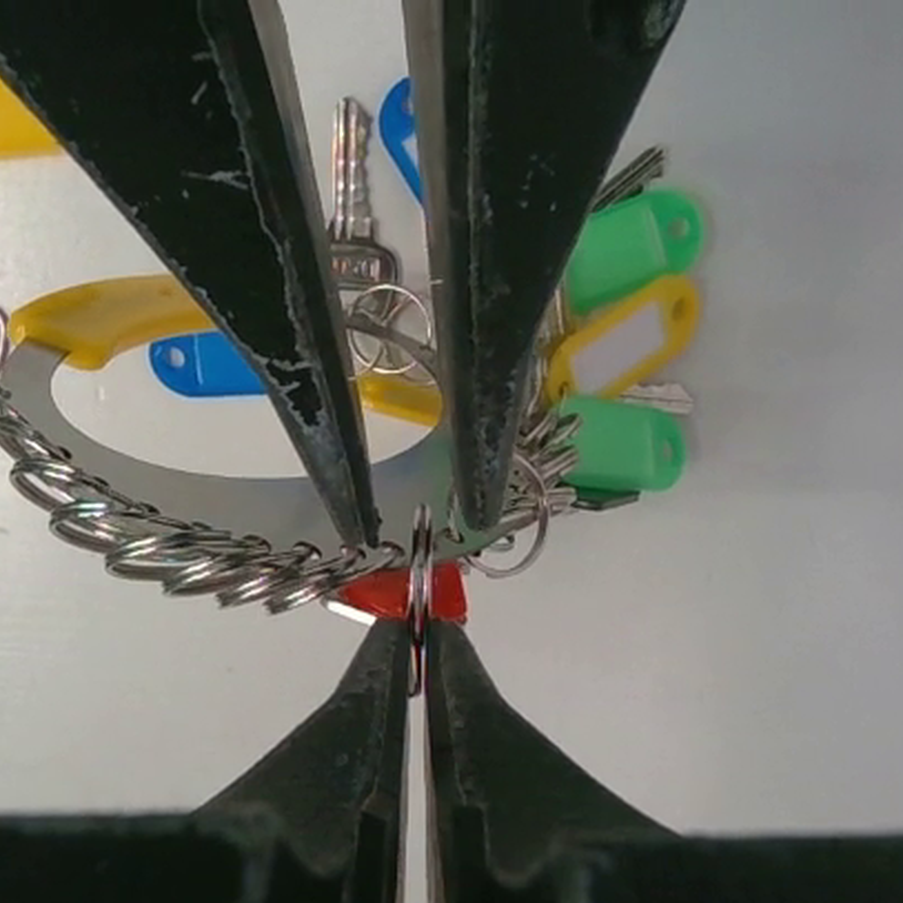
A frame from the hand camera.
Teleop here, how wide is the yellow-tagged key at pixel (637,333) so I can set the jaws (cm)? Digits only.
2.0

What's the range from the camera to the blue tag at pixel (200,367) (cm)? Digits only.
24.4

